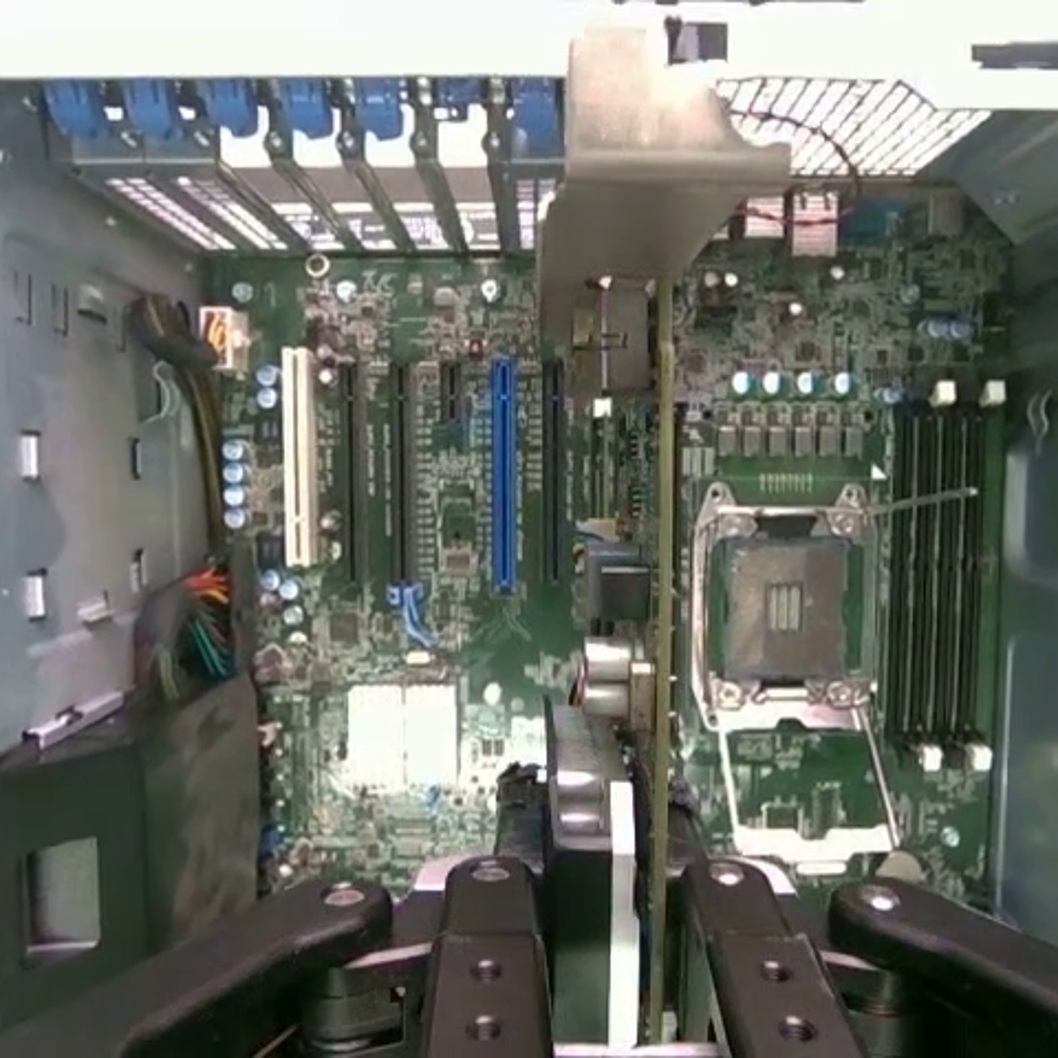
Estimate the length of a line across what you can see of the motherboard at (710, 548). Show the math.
True size ≈ 30.4 cm
Edge pixels: (255, 545), (993, 550)
Apparent size = sqrt((993 - 255)^2 + (550 - 545)^2) = 738 px
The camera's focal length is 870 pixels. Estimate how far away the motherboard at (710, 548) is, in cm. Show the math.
Distance from the camera = focal length * true size / apparent size = 870 * 30.4 / 738 = 35.8 cm
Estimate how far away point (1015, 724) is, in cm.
35.2
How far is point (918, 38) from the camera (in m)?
0.205
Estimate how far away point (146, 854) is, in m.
0.248
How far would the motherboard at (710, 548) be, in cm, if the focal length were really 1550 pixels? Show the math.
Distance from the camera = focal length * true size / apparent size = 1550 * 30.4 / 738 = 63.8 cm
